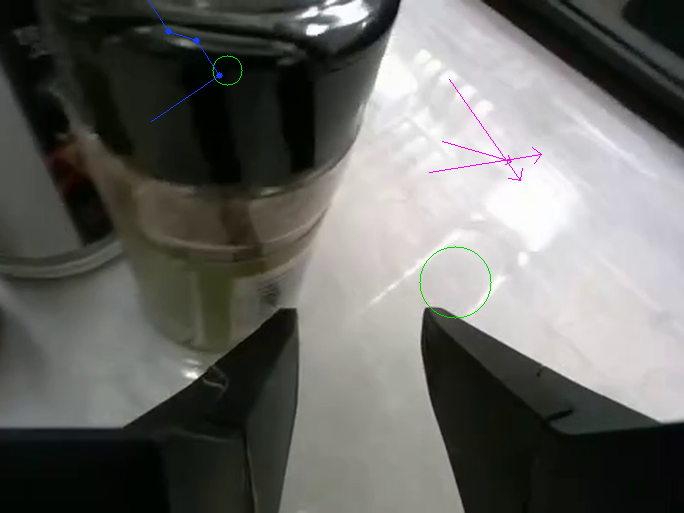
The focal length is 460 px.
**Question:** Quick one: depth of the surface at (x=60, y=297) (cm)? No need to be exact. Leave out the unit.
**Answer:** 13

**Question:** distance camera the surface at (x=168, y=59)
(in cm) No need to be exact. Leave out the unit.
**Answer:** 6

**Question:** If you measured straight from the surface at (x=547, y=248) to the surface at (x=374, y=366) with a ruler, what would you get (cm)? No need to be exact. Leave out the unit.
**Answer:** 9

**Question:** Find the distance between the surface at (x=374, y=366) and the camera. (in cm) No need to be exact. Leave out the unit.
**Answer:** 14

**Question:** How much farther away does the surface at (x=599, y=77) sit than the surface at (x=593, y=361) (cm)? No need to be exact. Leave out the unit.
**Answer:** 8

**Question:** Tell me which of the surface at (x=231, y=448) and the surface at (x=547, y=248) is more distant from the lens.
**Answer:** surface at (x=547, y=248)

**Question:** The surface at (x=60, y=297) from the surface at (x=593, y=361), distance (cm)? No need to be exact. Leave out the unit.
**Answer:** 17

